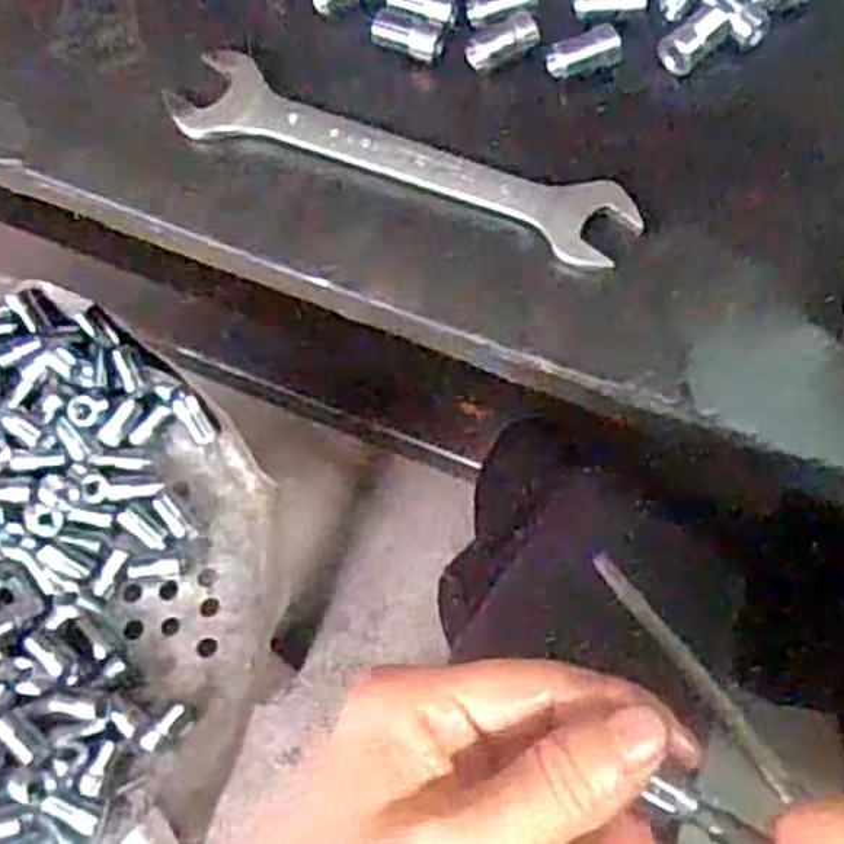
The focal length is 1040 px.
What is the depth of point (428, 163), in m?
0.380
